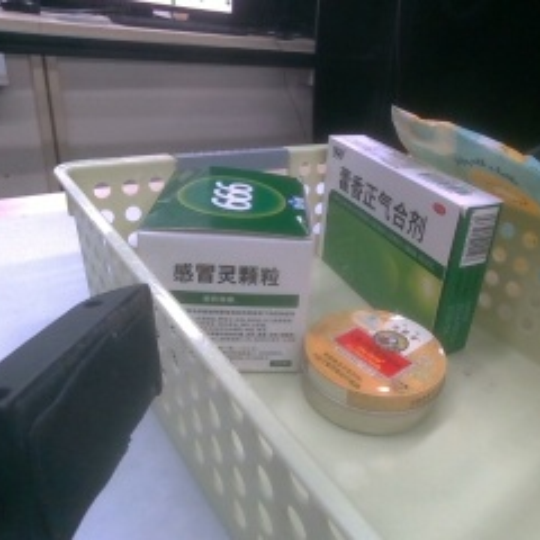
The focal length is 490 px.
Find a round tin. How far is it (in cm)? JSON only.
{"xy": [374, 367], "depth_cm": 22.7}
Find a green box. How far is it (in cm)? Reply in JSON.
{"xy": [410, 219], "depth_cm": 27.0}
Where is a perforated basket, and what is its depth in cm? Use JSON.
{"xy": [527, 464], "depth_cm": 21.7}
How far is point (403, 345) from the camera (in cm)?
24.4
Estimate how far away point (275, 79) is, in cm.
171.9
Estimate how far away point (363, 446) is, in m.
0.22
